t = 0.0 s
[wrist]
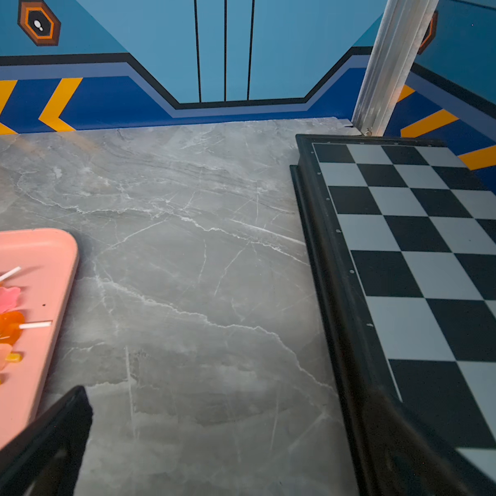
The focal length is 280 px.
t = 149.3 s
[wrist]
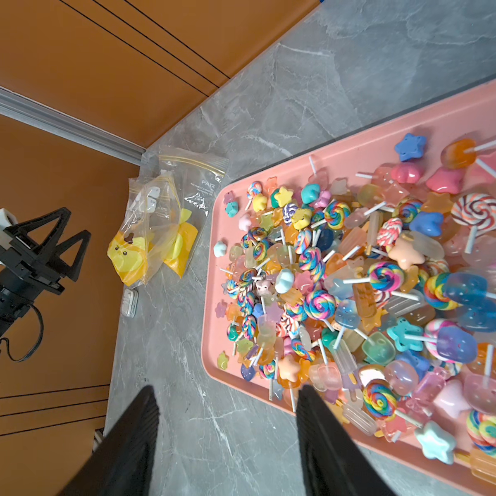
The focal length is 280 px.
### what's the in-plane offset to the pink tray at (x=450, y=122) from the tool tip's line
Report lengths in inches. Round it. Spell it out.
Right by seven inches, up by three inches

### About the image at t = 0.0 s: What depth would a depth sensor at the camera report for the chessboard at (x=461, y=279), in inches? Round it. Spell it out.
Seven inches

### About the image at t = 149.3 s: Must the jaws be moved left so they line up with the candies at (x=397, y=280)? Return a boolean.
False

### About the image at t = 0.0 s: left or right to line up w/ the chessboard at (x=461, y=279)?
Right

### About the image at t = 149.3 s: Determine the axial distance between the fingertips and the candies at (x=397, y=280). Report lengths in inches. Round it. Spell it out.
Five inches

